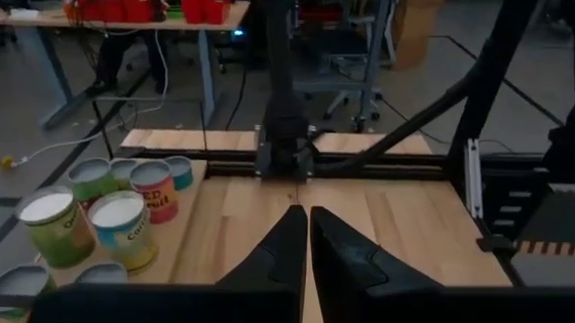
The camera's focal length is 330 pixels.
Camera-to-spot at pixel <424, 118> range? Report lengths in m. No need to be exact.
approximately 0.6 m
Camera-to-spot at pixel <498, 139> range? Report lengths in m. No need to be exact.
approximately 2.5 m
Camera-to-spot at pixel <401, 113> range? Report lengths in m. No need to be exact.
approximately 2.8 m
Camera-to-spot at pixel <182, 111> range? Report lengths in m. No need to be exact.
approximately 2.7 m
